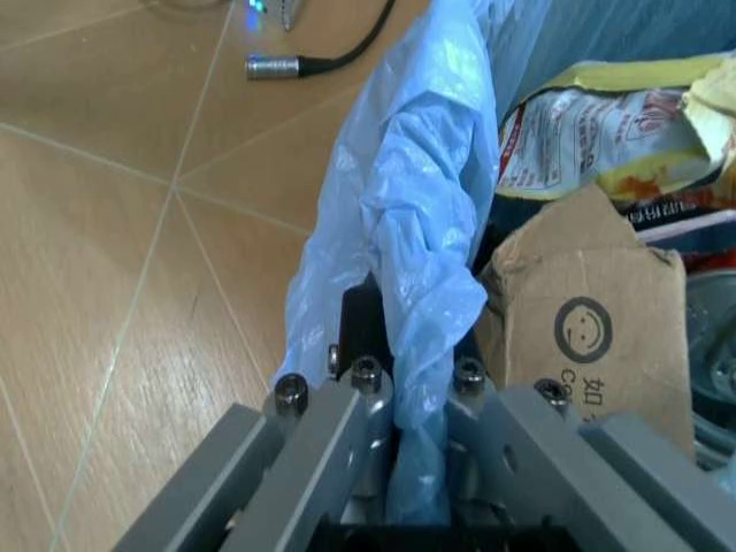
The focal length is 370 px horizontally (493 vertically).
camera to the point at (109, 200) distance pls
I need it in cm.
Approx. 30.6 centimeters

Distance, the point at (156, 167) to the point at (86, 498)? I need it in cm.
Approx. 19.9 centimeters

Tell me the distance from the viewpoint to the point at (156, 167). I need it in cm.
Approx. 32.3 centimeters

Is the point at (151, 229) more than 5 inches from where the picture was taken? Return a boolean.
True

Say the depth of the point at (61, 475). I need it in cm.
Approx. 25.3 centimeters

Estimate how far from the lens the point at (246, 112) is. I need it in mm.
Approx. 359 millimeters

